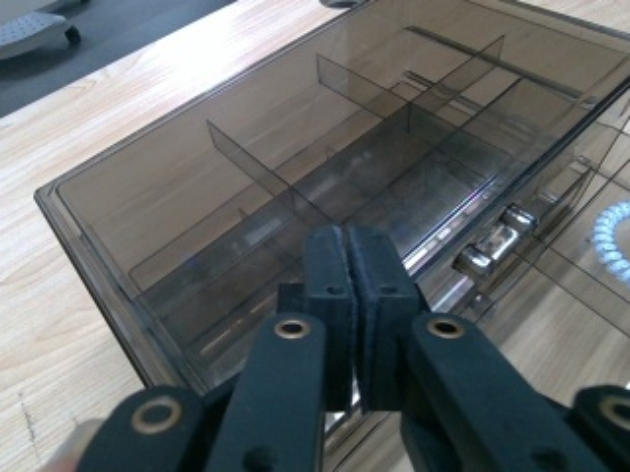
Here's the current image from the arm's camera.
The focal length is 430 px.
quick q: pixel <473, 44> farther from cam than pixel <10, 223>? (Y/N)
N

What is the depth value of pixel <4, 233>? Answer in a sentence.
The distance from the camera to pixel <4, 233> is 28.8 centimeters.

closer one? pixel <14, 223> / pixel <367, 238>
Answer in a sentence.
Looking at pixel <14, 223> and pixel <367, 238>, what sits nearer the lens is pixel <367, 238>.

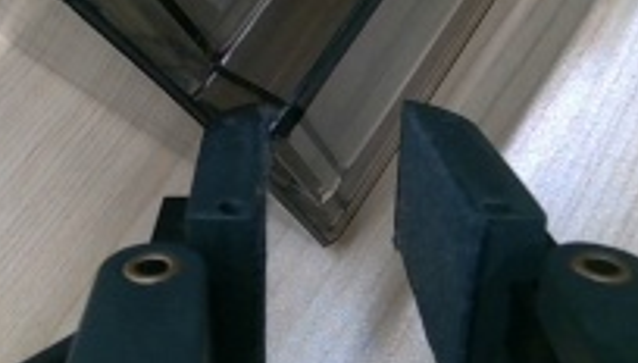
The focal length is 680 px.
quick q: pixel <223, 301> farther from cam than pixel <633, 236>? (Y/N)
N

What is the depth value of pixel <114, 26>? Answer in a sentence.
The distance from the camera to pixel <114, 26> is 7.5 centimeters.

closer one? pixel <60, 142> / pixel <505, 220>
Answer in a sentence.
Looking at pixel <60, 142> and pixel <505, 220>, what sits nearer the lens is pixel <505, 220>.

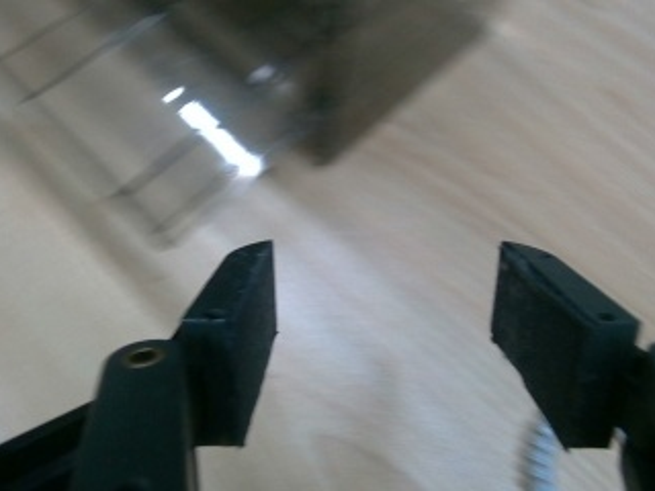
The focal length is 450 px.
quick q: pixel <121, 451> farther from cam than pixel <398, 346>? (Y/N)
N

What is the depth value of pixel <590, 181>? Answer in a sentence.
The distance from the camera to pixel <590, 181> is 20.3 centimeters.

closer one? pixel <164, 375> / pixel <33, 309>
Answer in a sentence.
Looking at pixel <164, 375> and pixel <33, 309>, what sits nearer the lens is pixel <164, 375>.

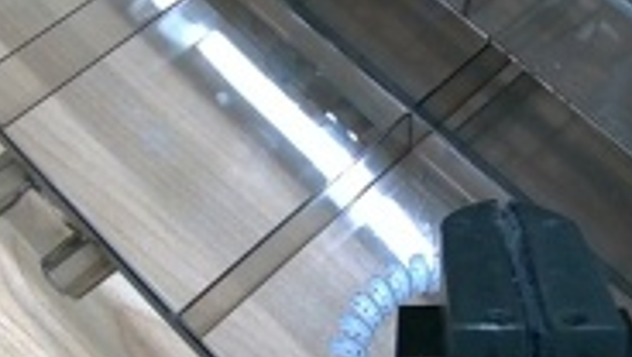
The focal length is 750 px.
quick q: pixel <417, 156> farther from cam than pixel <496, 324>? (Y/N)
Y

What is the depth value of pixel <194, 300>? Answer in a sentence.
The distance from the camera to pixel <194, 300> is 19.9 centimeters.

